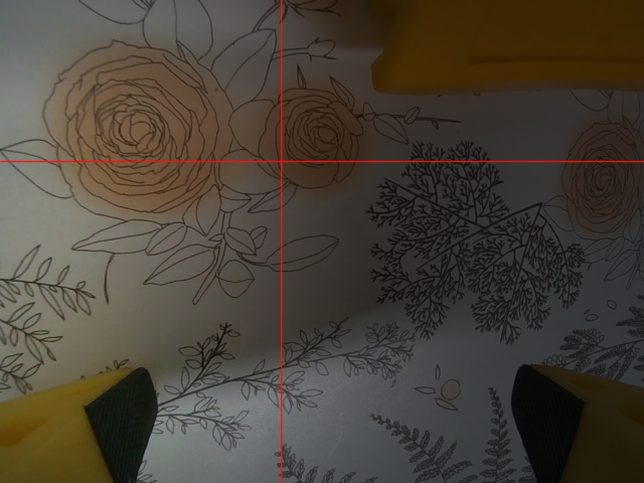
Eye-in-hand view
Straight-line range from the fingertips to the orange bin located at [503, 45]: 0.082 meters.
